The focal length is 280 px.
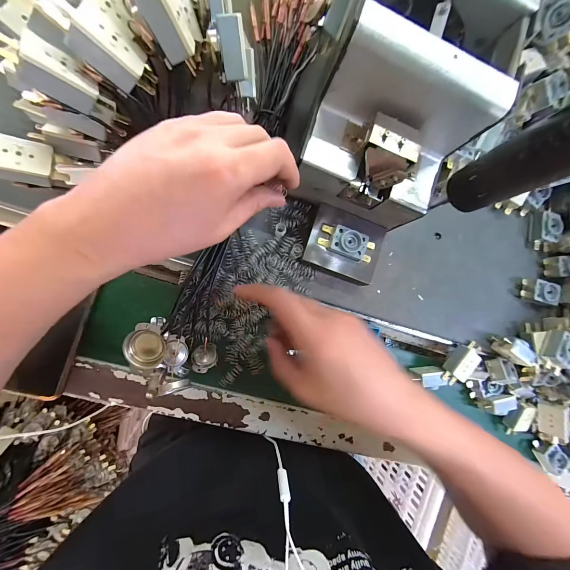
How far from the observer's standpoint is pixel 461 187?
20.2 centimetres

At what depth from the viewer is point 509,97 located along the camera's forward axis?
0.641 ft

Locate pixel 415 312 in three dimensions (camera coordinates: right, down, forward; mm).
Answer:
(156, 33, 337)

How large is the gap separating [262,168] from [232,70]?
0.107 metres

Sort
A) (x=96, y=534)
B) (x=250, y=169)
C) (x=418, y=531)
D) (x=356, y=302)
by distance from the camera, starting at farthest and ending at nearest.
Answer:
(x=418, y=531) → (x=356, y=302) → (x=96, y=534) → (x=250, y=169)

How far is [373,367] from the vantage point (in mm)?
208

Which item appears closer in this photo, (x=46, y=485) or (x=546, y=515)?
(x=546, y=515)

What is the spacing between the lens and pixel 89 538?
7.11 inches

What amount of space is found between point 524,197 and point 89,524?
51.6 centimetres

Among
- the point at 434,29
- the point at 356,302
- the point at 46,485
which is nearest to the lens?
the point at 434,29

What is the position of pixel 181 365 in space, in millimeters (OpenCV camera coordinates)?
(-106, 83, 290)

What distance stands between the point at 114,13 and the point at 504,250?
457mm

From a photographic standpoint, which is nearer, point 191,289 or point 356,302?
point 191,289

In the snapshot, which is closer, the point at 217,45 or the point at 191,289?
the point at 217,45

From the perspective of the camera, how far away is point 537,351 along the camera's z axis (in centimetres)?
33.8

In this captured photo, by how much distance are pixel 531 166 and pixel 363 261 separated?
0.521 ft

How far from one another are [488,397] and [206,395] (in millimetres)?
357

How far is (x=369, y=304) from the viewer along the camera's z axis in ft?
1.085

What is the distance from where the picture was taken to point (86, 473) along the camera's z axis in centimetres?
50.7

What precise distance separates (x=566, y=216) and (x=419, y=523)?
0.574 m

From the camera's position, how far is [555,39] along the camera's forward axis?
11.10 inches

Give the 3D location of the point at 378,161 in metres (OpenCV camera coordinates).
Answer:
(0.077, -0.102, 0.233)

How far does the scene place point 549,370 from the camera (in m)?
0.340
